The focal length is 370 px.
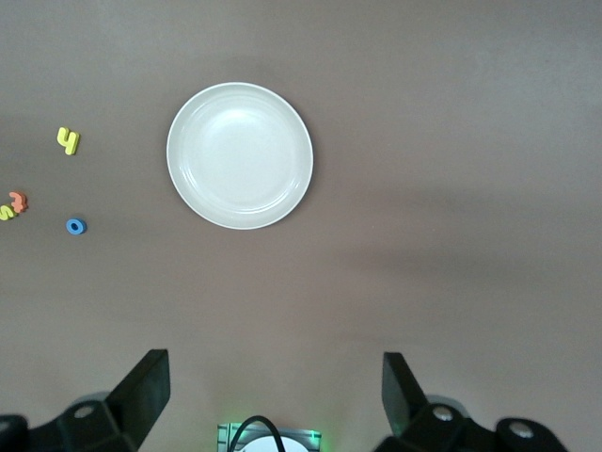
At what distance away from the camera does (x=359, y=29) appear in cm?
46.3

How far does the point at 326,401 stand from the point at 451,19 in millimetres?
630

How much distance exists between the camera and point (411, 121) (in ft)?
1.64

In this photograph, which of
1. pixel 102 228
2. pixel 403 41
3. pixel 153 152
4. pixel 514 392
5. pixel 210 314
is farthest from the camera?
pixel 514 392

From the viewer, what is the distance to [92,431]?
0.10 meters

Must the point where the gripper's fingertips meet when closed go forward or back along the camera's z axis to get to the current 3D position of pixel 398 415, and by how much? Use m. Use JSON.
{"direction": "back", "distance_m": 0.040}

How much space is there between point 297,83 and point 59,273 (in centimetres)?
47.7

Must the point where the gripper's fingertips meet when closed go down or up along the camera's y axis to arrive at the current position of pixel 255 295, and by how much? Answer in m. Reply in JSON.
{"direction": "down", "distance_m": 0.049}

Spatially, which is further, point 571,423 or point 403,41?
point 571,423

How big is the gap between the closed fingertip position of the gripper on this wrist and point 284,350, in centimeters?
48.2

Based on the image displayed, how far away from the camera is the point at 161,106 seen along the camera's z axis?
0.50 metres

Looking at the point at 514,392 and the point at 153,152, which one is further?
the point at 514,392

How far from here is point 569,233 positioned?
0.55 metres

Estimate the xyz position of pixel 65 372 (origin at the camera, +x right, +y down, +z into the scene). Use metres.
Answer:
(-0.425, 0.258, 0.643)

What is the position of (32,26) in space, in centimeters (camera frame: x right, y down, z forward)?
(-34.9, -25.8, 46.6)

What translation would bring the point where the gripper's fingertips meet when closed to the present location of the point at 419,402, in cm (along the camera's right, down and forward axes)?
(4.7, -0.5, -5.0)

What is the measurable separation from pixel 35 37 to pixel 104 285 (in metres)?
0.36

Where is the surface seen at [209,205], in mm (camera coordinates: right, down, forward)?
(-137, -32, 529)

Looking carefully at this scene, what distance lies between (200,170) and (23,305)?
39.1cm

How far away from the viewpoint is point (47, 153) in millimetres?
518

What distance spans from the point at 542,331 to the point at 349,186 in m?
0.41

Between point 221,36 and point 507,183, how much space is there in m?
0.45

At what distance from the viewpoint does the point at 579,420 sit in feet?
2.16

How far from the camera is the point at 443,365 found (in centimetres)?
62.8

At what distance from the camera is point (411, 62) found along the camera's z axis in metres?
0.47

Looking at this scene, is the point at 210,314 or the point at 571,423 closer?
the point at 210,314

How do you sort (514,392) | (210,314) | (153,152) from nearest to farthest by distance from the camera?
(153,152) → (210,314) → (514,392)
